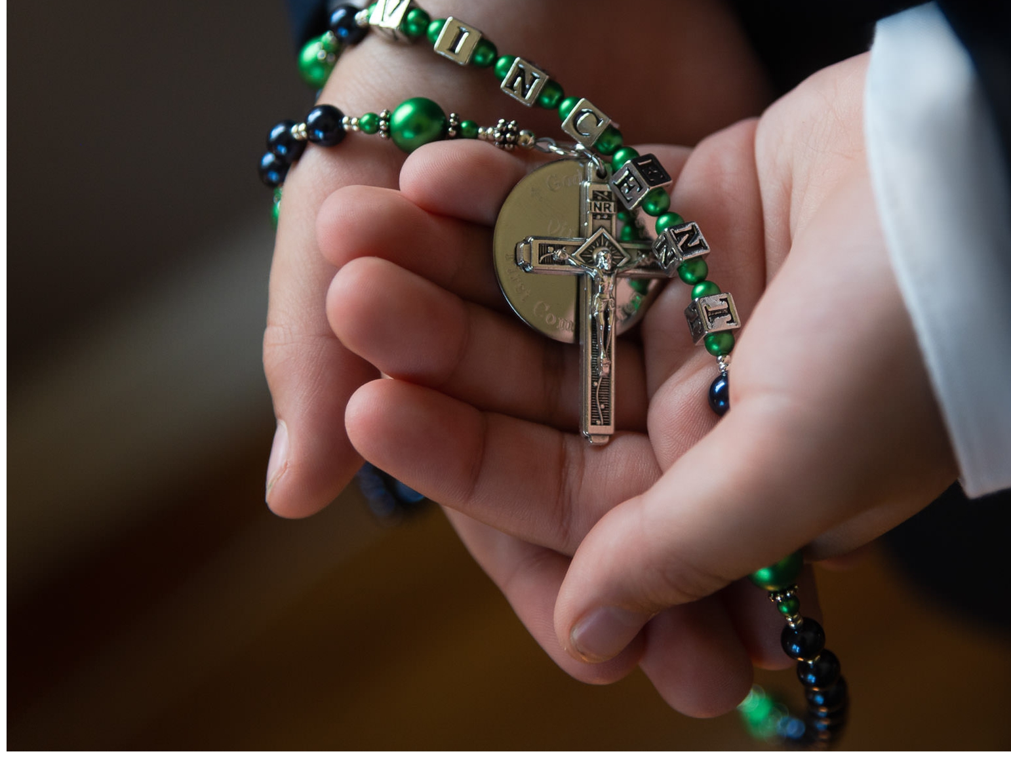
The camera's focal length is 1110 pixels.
Would you mind estimating how wide the silver crucifix is? No need to be exact.
It's about 0.03 m across.
Looking at this picture, how long is the crucified jesus figure? No need to be exact.
I make the crucified jesus figure about 0.03 m.
At what distance from the camera does the crucified jesus figure appear? No need to be exact.
Depth: 0.19 m.
Compute the depth of the silver crucifix in camera coordinates. No need to be exact.
I'd say 0.19 m.
